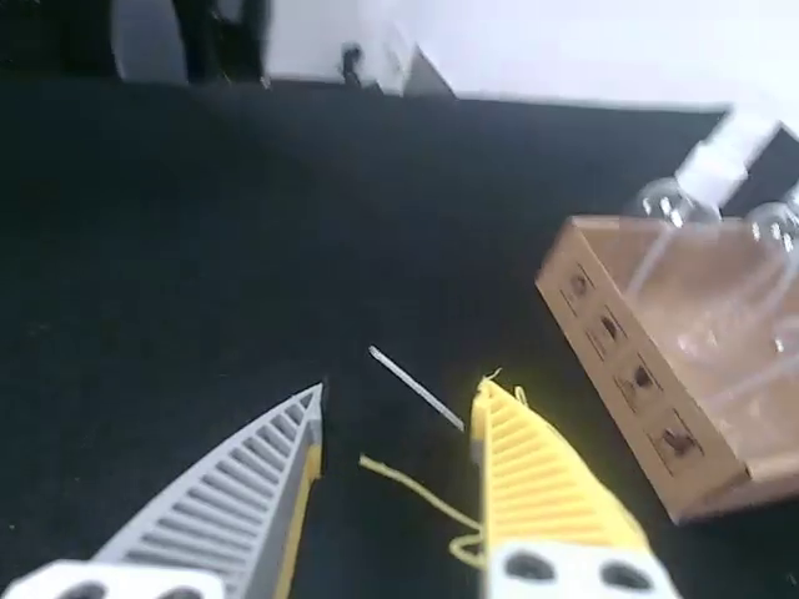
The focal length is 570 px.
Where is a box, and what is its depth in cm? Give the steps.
Location: (623, 363)
Edge pixels: (667, 255), (667, 511)
Apparent span = 511 − 255 = 256 px
True span ≈ 13.5 cm
Depth = focal length × true span / apparent span = 570 × 13.5 / 256 = 30.1 cm
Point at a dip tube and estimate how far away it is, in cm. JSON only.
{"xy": [420, 386], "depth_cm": 28.2}
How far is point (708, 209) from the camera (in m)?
0.267
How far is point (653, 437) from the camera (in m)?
0.275
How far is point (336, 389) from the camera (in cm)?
27.1
